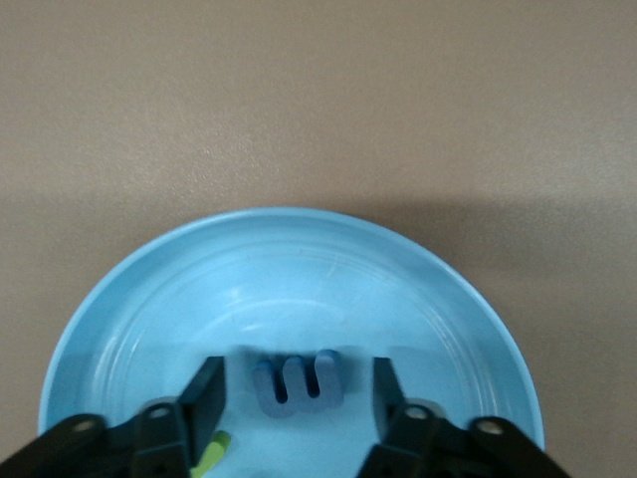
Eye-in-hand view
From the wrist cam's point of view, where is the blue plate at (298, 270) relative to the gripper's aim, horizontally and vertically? 0.0 centimeters to the right / 5.1 centimeters up
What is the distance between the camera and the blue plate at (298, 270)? 16.4 centimeters
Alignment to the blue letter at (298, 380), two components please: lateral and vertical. 0.0 centimeters to the right / 0.5 centimeters up
